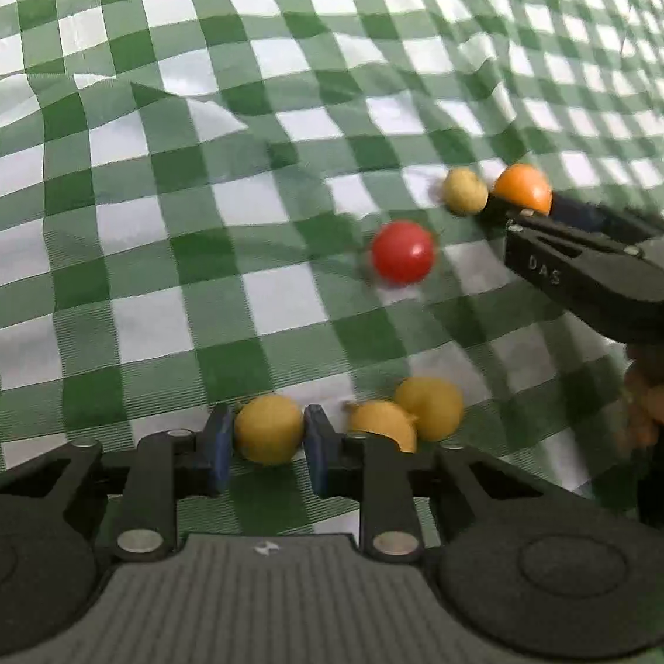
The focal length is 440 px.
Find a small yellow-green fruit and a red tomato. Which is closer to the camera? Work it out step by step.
Small yellow-green fruit: pixel (267, 426), depth ~ 13.3 cm
Red tomato: pixel (403, 246), depth ~ 19.2 cm
Depths: 13.3 < 19.2
Answer: small yellow-green fruit
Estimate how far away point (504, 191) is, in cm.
22.0
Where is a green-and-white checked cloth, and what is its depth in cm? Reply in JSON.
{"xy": [111, 162], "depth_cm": 21.4}
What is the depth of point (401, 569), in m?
0.052
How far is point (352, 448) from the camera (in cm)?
10.3
